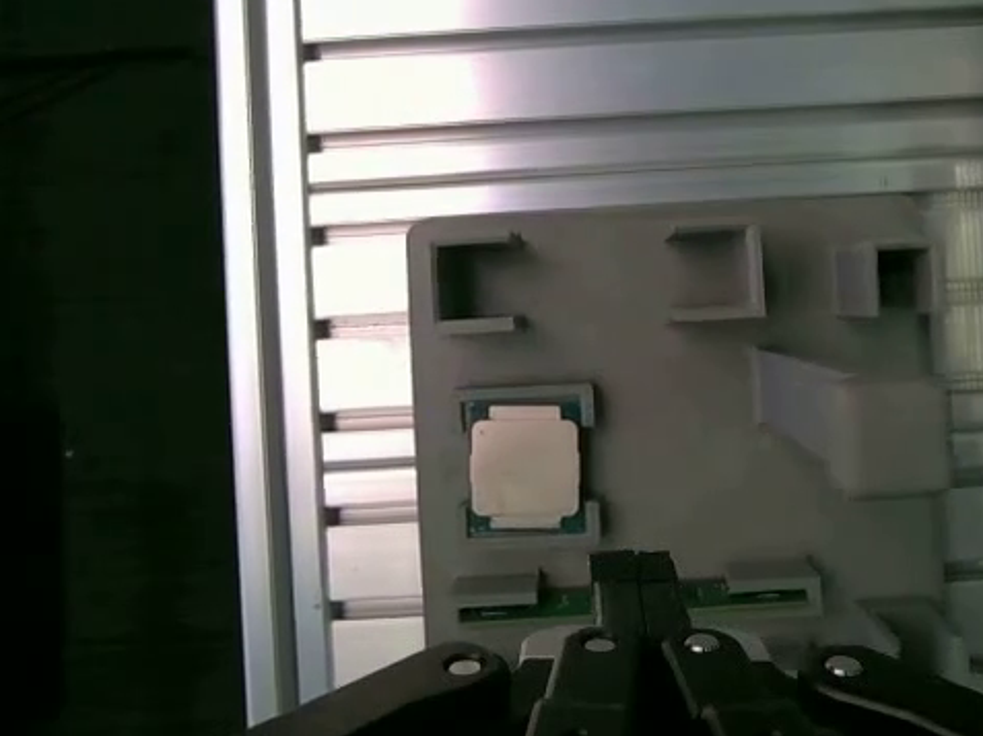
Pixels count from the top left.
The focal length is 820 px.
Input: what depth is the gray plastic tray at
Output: Roughly 34.2 cm.
